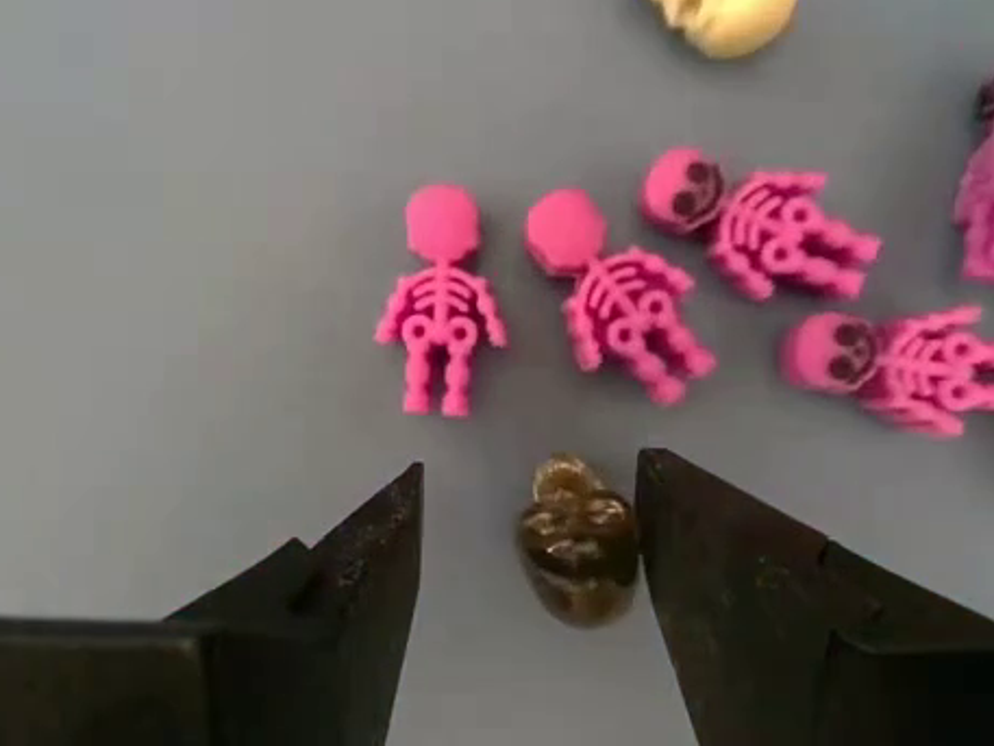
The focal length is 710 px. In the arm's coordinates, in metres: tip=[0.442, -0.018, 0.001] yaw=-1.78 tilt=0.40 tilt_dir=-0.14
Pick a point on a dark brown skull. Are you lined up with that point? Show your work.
Dark brown skull: at (575, 540)
Going straight down, the gripper lands at: (512, 483)
Offset right in the picture ~ 0.007 m
Offset up in the picture ~ -0.006 m
Picture right, in the arm's axes = (cos(yaw), sin(yaw)) = (cos(-1.78), sin(-1.78)) = (-0.208, -0.978)
Picture up, in the arm's axes = (-sin(yaw), cos(yaw)) = (0.978, -0.208)
Move = offset right * picture right + offset up * picture up = 0.007 * (-0.208, -0.978) + (-0.006) * (0.978, -0.208) = (-0.007, -0.006) m
Target = tip + move = (0.442, -0.018) + (-0.007, -0.006) = (0.435, -0.024) m
Length of the move = sqrt((-0.007)**2 + (-0.006)**2) = 0.009 m
Lined up (within 0.02 m)? 0.009 < 0.02, so yes
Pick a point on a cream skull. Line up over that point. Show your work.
Cream skull: at (716, 3)
Going straight down, the gripper lands at: (512, 483)
Offset right in the picture ~ 0.028 m
Offset up in the picture ~ 0.070 m
Picture right, in the arm's axes = (cos(yaw), sin(yaw)) = (cos(-1.78), sin(-1.78)) = (-0.208, -0.978)
Picture up, in the arm's axes = (-sin(yaw), cos(yaw)) = (0.978, -0.208)
Move = offset right * picture right + offset up * picture up = 0.028 * (-0.208, -0.978) + 0.070 * (0.978, -0.208) = (0.063, -0.042) m
Target = tip + move = (0.442, -0.018) + (0.063, -0.042) = (0.505, -0.060) m
Length of the move = sqrt(0.063**2 + (-0.042)**2) = 0.076 m
Lined up before moving (within 0.02 m)? 0.076 >= 0.02, so no
